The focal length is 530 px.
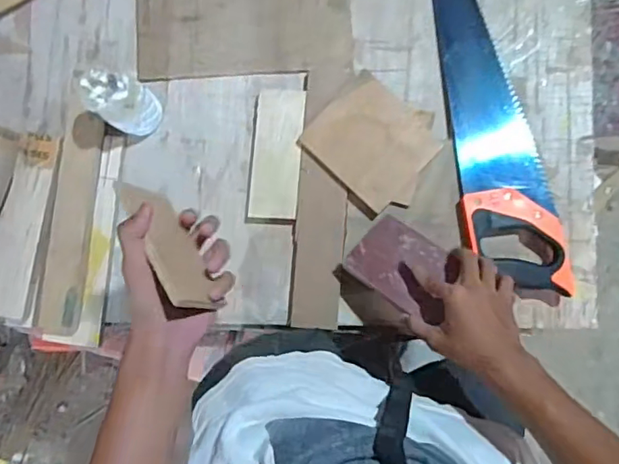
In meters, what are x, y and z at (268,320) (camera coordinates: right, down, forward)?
(-0.054, 0.118, 0.704)

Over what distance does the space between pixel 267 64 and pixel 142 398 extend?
1.564ft

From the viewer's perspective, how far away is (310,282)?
692mm

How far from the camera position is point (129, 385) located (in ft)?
1.424

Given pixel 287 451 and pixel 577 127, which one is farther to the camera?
pixel 577 127

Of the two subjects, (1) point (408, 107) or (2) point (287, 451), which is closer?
(2) point (287, 451)

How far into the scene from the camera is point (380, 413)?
482 millimetres

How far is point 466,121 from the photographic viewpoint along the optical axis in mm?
680

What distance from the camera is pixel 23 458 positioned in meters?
1.425

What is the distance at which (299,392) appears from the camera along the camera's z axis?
0.507m

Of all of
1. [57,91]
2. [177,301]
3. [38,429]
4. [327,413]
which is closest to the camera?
[177,301]

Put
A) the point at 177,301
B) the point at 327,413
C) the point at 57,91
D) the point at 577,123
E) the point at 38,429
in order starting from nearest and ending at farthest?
the point at 177,301
the point at 327,413
the point at 577,123
the point at 57,91
the point at 38,429

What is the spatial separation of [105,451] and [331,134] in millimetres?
447

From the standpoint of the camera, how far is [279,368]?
1.792ft

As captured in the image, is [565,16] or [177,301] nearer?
[177,301]

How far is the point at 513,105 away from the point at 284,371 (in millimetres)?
437

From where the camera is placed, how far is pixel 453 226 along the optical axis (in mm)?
676

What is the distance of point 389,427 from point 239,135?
0.437 metres

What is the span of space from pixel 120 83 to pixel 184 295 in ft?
1.092

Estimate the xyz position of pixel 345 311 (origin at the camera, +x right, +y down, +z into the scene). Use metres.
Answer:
(0.048, 0.104, 0.692)

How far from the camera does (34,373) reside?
1.435 metres

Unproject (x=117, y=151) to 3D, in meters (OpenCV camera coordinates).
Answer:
(-0.262, -0.111, 0.732)

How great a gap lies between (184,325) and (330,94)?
37.5 cm
